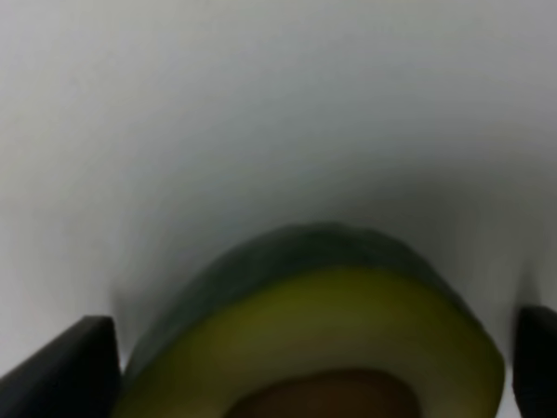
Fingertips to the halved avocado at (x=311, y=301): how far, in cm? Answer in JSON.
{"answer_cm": 3.2}
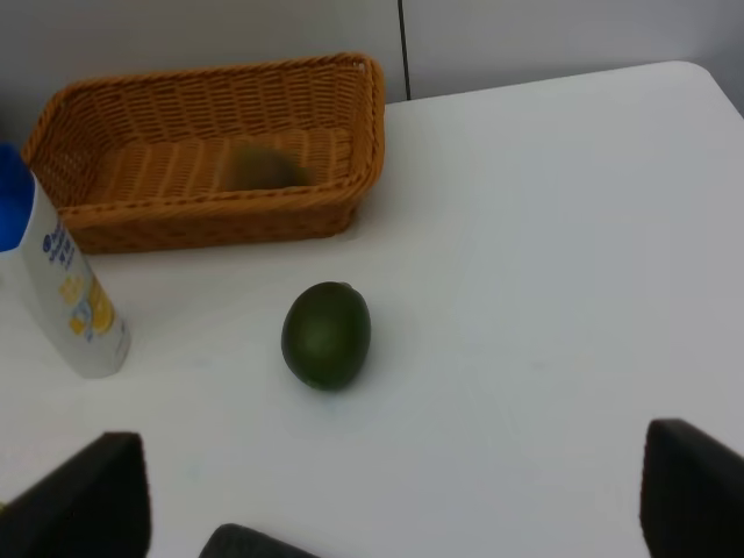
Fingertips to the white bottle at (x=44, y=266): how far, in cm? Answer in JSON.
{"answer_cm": 33.8}
